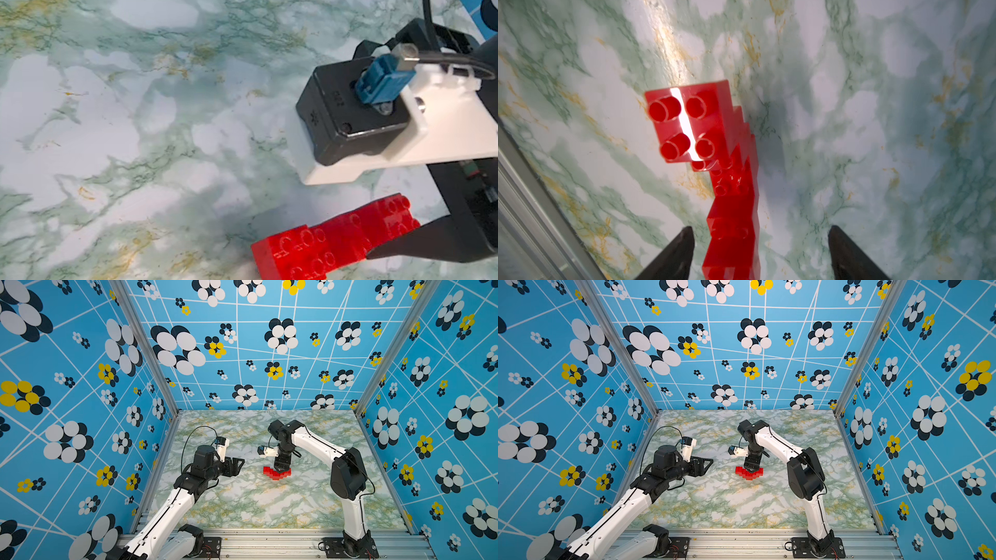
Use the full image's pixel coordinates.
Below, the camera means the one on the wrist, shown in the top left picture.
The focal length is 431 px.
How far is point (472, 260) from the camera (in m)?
0.199
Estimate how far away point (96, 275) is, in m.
0.272
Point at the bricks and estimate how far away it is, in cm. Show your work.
Location: (330, 244)
Edges: (260, 273), (416, 219)
Apparent size = √((416 - 260)² + (273 - 219)²) = 165 px
Physical size ≈ 11.2 cm
Distance = focal length · physical size / apparent size = 431 · 11.2 / 165 = 29.3 cm
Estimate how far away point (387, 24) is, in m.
0.556
